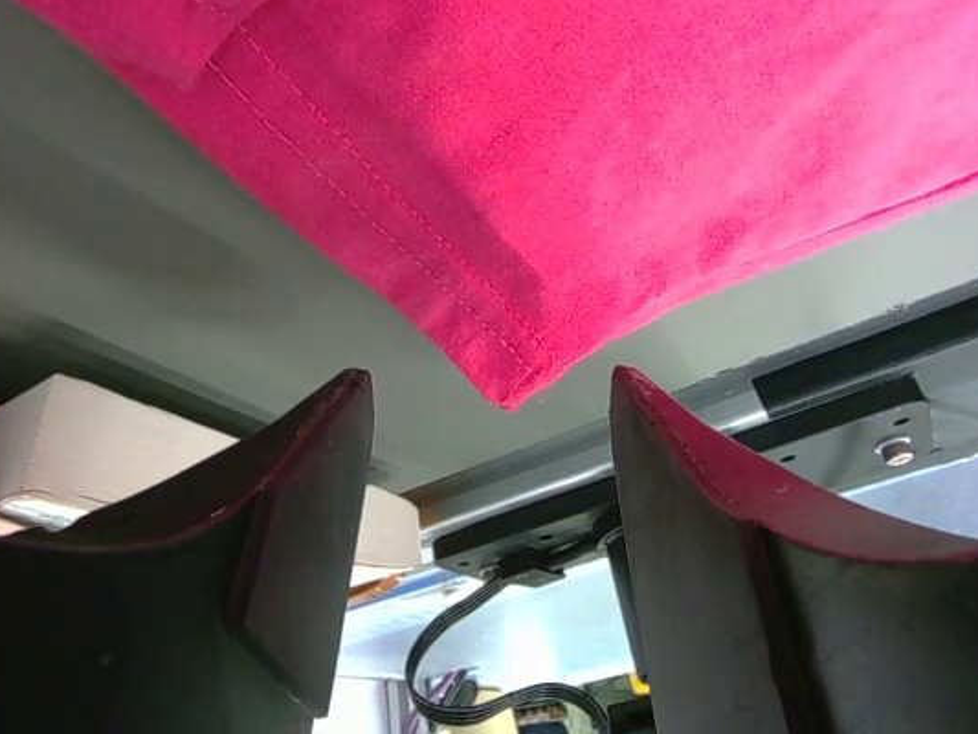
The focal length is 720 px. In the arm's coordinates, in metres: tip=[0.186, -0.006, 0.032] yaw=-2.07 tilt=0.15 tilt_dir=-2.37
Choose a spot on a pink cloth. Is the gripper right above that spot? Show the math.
Pink cloth: at (562, 92)
Spot straight below the gripper: (476, 309)
Error right in the picture: about 0.017 m
Error up in the picture: about 0.055 m
Picture right, in the arm's axes = (cos(yaw), sin(yaw)) = (cos(-2.07), sin(-2.07)) = (-0.479, -0.878)
Picture up, in the arm's axes = (-sin(yaw), cos(yaw)) = (0.878, -0.479)
Move = error right * picture right + error up * picture up = 0.017 * (-0.479, -0.878) + 0.055 * (0.878, -0.479) = (0.040, -0.041) m
Target = tip + move = (0.186, -0.006) + (0.040, -0.041) = (0.226, -0.047) m
Distance to move = sqrt(0.040^2 + (-0.041)^2) = 0.057 m
Lined up (within 0.02 m)? 0.057 >= 0.02, so no
